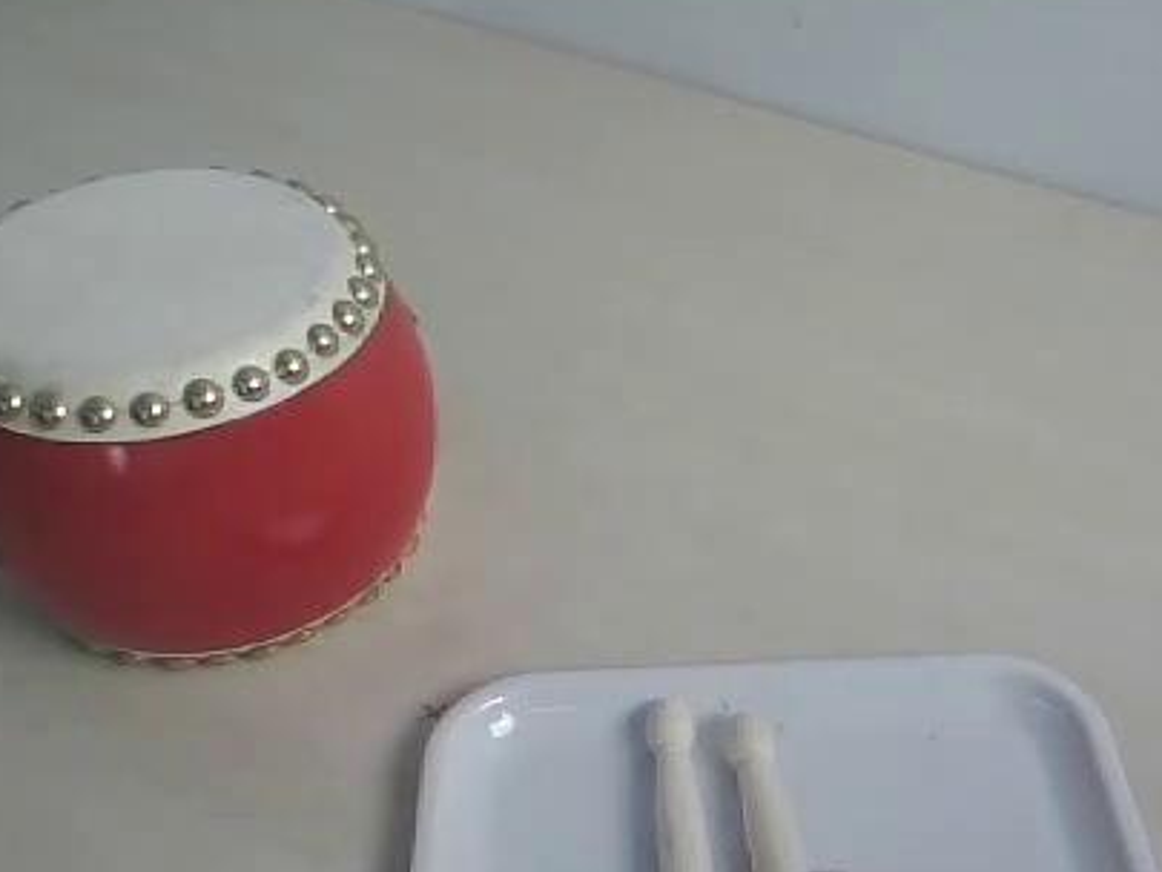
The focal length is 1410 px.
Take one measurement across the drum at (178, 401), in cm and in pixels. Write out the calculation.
Physical span ≈ 14.3 cm
Edge pixels: (149, 174), (211, 658)
Span in pixels = √((211 - 149)² + (658 - 174)²) = 488 px
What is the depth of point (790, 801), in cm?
40.0
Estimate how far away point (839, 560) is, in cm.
47.3
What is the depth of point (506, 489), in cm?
49.2
